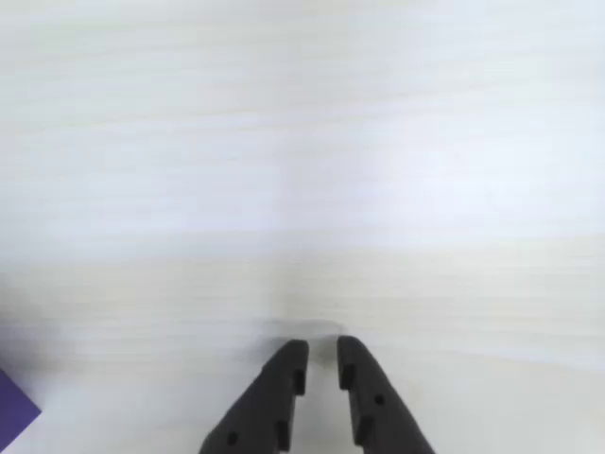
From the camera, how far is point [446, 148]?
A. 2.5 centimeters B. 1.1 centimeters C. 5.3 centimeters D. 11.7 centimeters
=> D
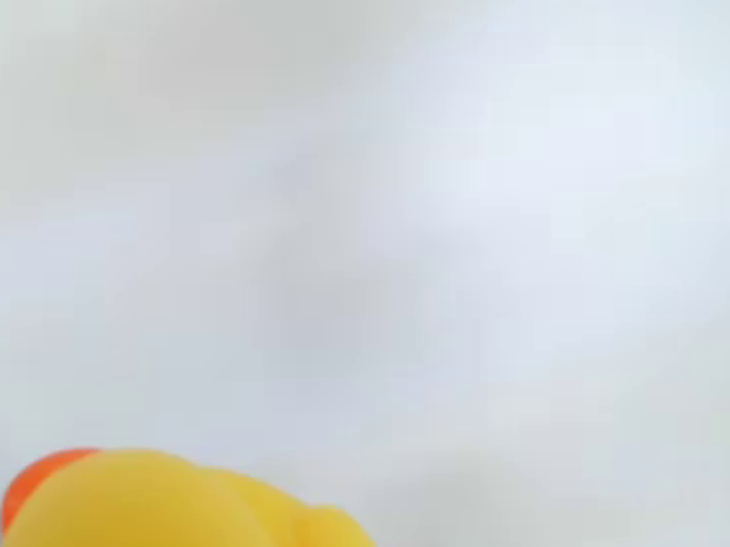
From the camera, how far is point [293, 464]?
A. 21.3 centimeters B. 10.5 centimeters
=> A
